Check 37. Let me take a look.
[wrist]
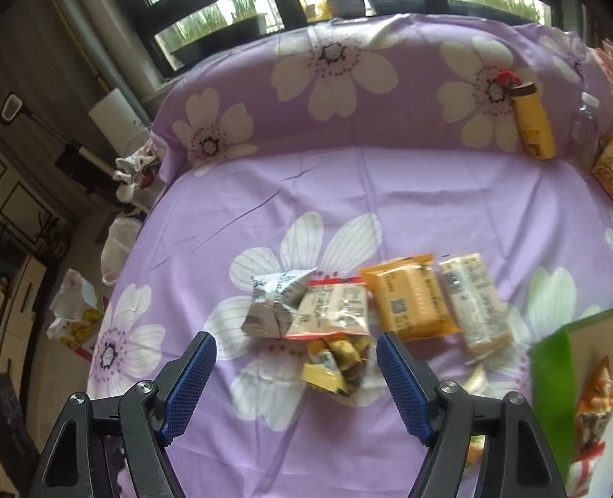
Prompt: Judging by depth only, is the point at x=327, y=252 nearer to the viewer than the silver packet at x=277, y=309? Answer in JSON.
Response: {"value": false}

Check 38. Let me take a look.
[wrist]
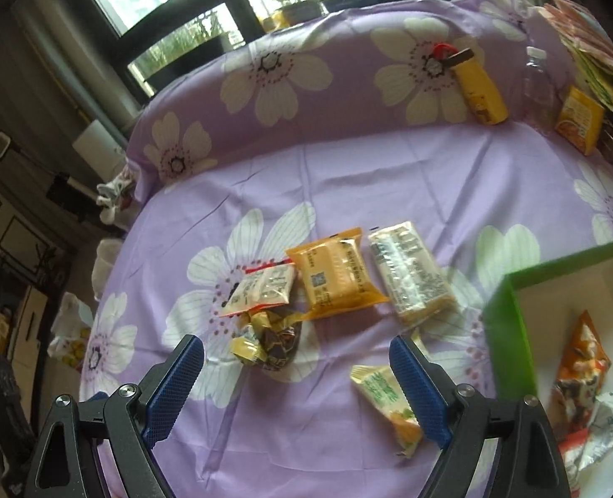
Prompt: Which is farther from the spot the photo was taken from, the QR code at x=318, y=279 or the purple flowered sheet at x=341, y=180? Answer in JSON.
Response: {"value": "purple flowered sheet"}

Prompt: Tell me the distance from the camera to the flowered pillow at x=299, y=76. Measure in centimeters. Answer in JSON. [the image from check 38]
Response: {"value_cm": 40}

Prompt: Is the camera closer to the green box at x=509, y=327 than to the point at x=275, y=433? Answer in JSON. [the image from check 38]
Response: {"value": true}

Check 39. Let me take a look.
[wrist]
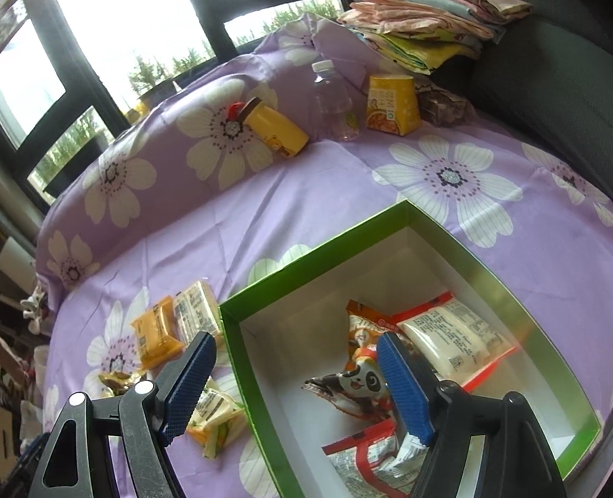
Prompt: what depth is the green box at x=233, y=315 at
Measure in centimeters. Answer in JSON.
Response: {"value_cm": 23}

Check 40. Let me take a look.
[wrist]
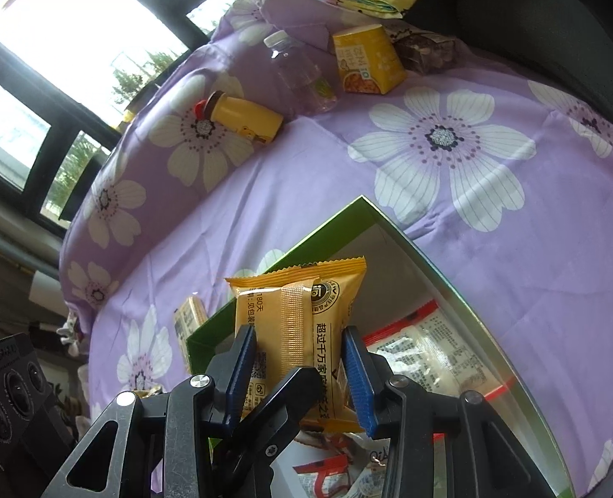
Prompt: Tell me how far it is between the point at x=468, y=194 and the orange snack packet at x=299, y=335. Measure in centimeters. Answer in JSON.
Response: {"value_cm": 22}

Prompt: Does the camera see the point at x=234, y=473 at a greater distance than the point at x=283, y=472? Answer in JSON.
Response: {"value": false}

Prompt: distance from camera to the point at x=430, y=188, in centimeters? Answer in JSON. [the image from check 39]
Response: {"value_cm": 34}

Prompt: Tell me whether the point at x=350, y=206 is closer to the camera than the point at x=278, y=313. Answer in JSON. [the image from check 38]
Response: {"value": false}

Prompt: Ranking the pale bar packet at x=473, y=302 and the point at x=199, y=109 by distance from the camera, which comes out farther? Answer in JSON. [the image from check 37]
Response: {"value": "point at x=199, y=109"}

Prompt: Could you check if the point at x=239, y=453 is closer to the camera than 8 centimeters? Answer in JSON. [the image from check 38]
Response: {"value": false}

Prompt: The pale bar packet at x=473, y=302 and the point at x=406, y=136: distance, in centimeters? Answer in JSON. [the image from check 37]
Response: {"value_cm": 31}

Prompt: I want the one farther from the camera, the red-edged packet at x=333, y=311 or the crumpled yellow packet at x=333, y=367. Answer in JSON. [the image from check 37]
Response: {"value": "red-edged packet"}

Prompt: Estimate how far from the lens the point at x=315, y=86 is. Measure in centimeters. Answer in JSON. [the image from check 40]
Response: {"value_cm": 38}

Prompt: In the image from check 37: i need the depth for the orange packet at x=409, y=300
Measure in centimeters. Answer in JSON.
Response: {"value_cm": 22}

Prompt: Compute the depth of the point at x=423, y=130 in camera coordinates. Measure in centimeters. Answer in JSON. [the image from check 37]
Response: {"value_cm": 39}

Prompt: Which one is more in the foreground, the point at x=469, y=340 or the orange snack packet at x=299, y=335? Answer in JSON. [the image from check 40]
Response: {"value": "orange snack packet at x=299, y=335"}

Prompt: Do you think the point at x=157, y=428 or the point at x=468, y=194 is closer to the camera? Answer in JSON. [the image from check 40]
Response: {"value": "point at x=157, y=428"}

